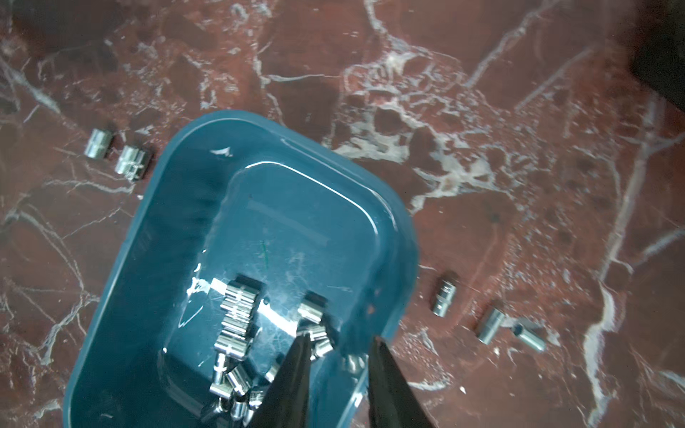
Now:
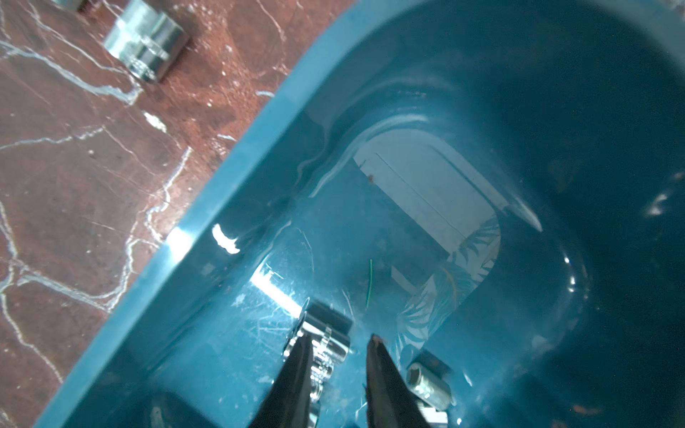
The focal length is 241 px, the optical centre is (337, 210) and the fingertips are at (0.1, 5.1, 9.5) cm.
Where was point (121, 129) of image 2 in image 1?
[127, 206]
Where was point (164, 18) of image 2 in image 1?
[137, 151]
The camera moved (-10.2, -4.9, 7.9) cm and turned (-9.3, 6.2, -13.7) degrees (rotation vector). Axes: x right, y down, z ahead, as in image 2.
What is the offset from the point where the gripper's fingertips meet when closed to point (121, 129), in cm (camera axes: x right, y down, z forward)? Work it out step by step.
Same point in image 1: (127, 206)
Lens distortion: small
Corrected for the turn = (127, 206) rotated by (9.3, -6.2, 13.7) degrees = (81, 103)
Parallax in x = 81 − 121 = -40 px
Pixels from centre = 81 − 337 = -256 px
Depth = (focal length × move right − pixels from centre × move ahead) / parallax = (241 × (-10.2) − (-256) × 7.9) / (-40) = (-2458.2 − (-2022.4)) / (-40) = -435.8 / (-40) = 10.9 cm
Right of the camera ≈ -9.8 cm
Down from the camera ≈ -3.5 cm
Offset = (right, down, depth) − fingertips = (-9.8, -3.5, 10.9) − (0.1, 5.1, 9.5) = (-9.9, -8.6, 1.4) cm
Between the fingers? no
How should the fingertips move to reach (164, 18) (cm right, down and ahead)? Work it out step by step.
Same point in image 1: (137, 151)
Lens distortion: small
Corrected for the turn = (137, 151) rotated by (9.3, -6.2, 13.7) degrees = (99, 39)
Parallax in x = 99 − 164 = -65 px
Pixels from centre = 99 − 337 = -238 px
Depth = (focal length × move right − pixels from centre × move ahead) / parallax = (241 × (-10.2) − (-238) × 7.9) / (-65) = (-2458.2 − (-1880.2)) / (-65) = -578 / (-65) = 8.9 cm
Right of the camera ≈ -6.4 cm
Down from the camera ≈ -6.7 cm
Offset = (right, down, depth) − fingertips = (-6.4, -6.7, 8.9) − (0.1, 5.1, 9.5) = (-6.5, -11.8, -0.6) cm
Between the fingers? no
